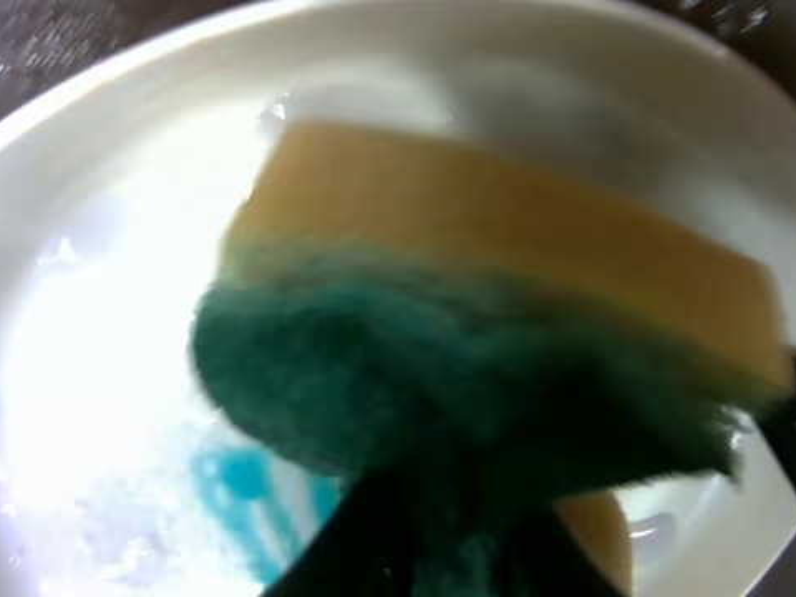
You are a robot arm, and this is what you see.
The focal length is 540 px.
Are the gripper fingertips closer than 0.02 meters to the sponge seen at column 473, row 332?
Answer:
No.
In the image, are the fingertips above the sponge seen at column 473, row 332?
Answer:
No.
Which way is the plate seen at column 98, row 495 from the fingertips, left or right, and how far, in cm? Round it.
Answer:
Left by 6 centimeters.
